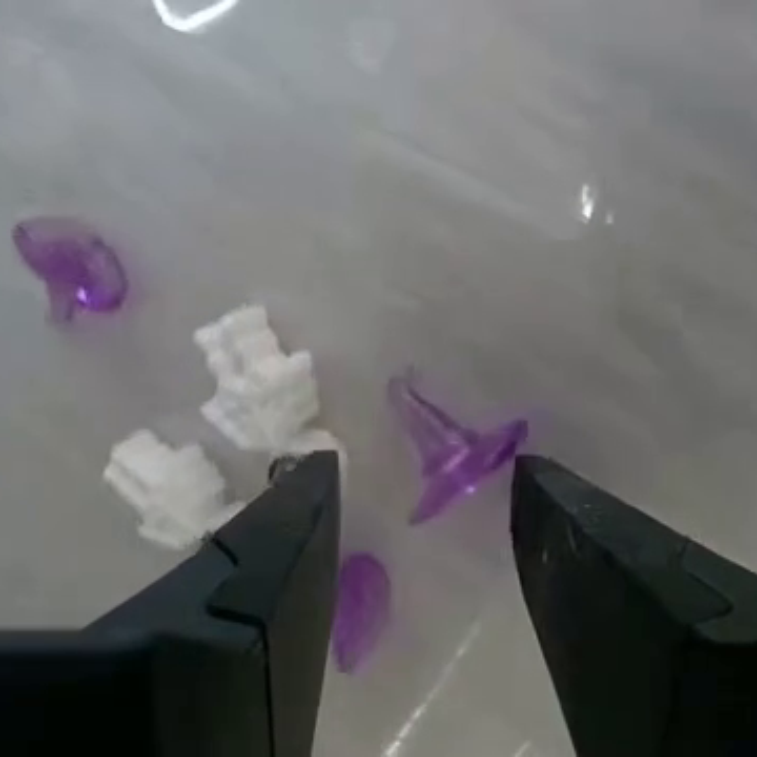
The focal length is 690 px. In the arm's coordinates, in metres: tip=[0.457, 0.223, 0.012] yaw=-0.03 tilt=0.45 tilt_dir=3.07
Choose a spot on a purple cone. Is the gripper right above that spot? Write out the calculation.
Purple cone: pixel (461, 453)
Where the gripper would land: (451, 478)
Offset right in the picture ≈ 0.001 m
Offset up in the picture ≈ 0.005 m
Picture right, in the arm's axes = (cos(yaw), sin(yaw)) = (cos(-0.03), sin(-0.03)) = (1.000, -0.030)
Picture up, in the arm's axes = (-sin(yaw), cos(yaw)) = (0.030, 1.000)
Move = offset right × picture right + offset up × picture up = 0.001 × (1.000, -0.030) + 0.005 × (0.030, 1.000) = (0.001, 0.005) m
New position = tip + move = (0.457, 0.223) + (0.001, 0.005) = (0.458, 0.228) m
Length of the move = √(0.001² + 0.005²) = 0.005 m
Lined up (within 0.02 m)? 0.005 < 0.02, so yes
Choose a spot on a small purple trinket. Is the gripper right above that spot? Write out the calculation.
Small purple trinket: pixel (66, 251)
Where the gripper would land: (451, 478)
Offset right in the picture ≈ -0.079 m
Offset up in the picture ≈ 0.033 m
Picture right, in the arm's axes = (cos(yaw), sin(yaw)) = (cos(-0.03), sin(-0.03)) = (1.000, -0.030)
Picture up, in the arm's axes = (-sin(yaw), cos(yaw)) = (0.030, 1.000)
Move = offset right × picture right + offset up × picture up = -0.079 × (1.000, -0.030) + 0.033 × (0.030, 1.000) = (-0.078, 0.035) m
New position = tip + move = (0.457, 0.223) + (-0.078, 0.035) = (0.379, 0.258) m
Length of the move = √((-0.078)² + 0.035²) = 0.085 m
Lined up (within 0.02 m)? 0.085 ≥ 0.02, so no
